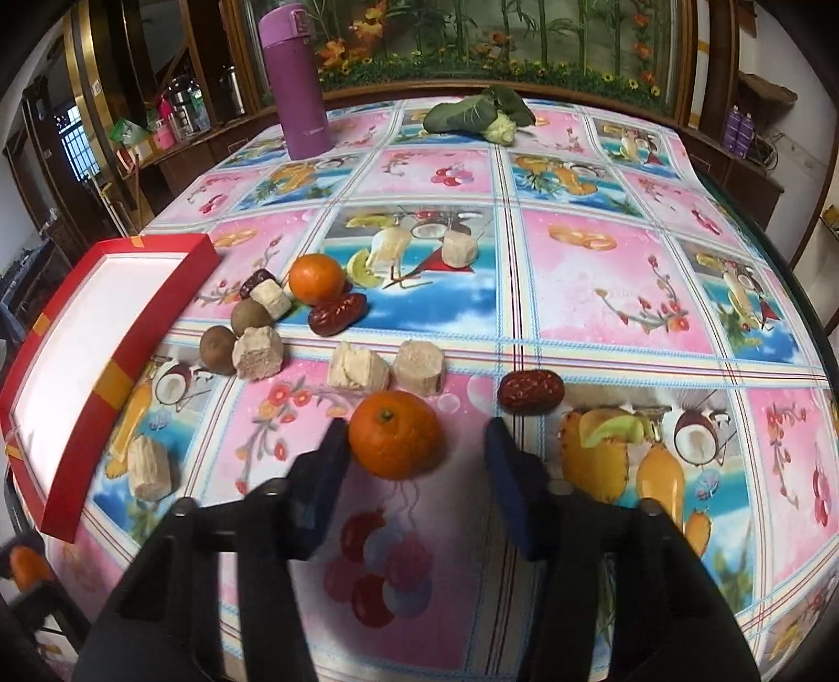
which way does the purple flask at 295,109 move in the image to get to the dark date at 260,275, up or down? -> down
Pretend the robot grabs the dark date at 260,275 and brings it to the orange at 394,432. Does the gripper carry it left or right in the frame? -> right
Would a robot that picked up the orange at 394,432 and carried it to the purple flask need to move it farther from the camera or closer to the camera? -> farther
